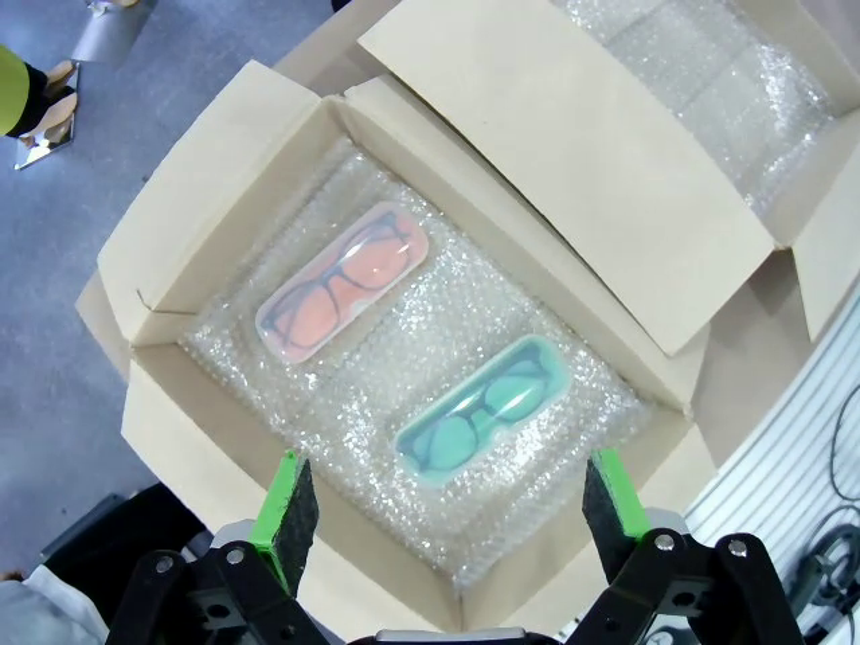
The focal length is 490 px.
**Question:** What's the biggest dimension of the mint green translucent eyeglass case @ [480, 410], in centimeters? No need to be exact. Don't use digits.
**Answer:** Fifteen centimetres.

**Question:** how far away is the mint green translucent eyeglass case @ [480, 410] from the camera in this shot
Answer in centimeters. No need to be exact. Don't use digits.
**Answer:** Thirty-eight centimetres.

**Question:** How wide do my fingers need to spread to hold the mint green translucent eyeglass case @ [480, 410], in centimeters? No need to be exact. Don't use digits.
**Answer:** Five centimetres.

